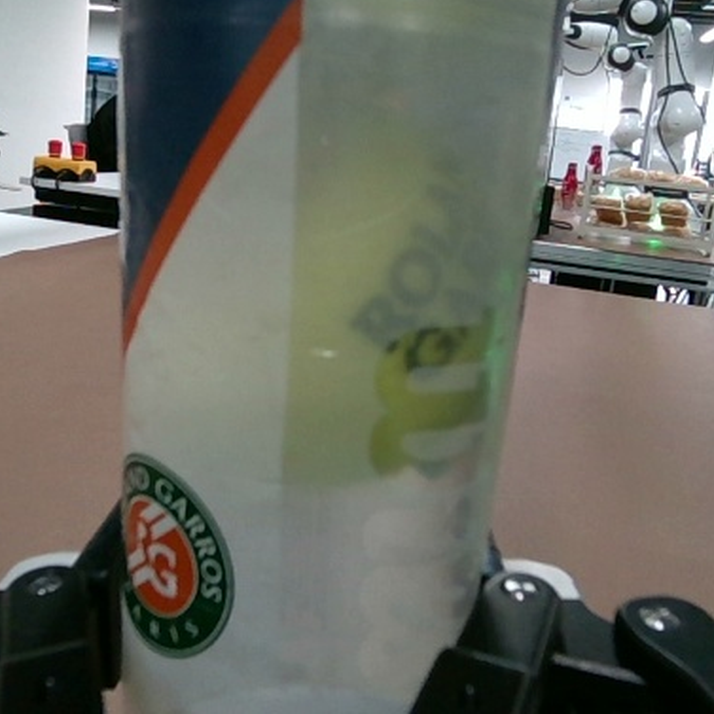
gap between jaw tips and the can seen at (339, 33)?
11.8 centimeters
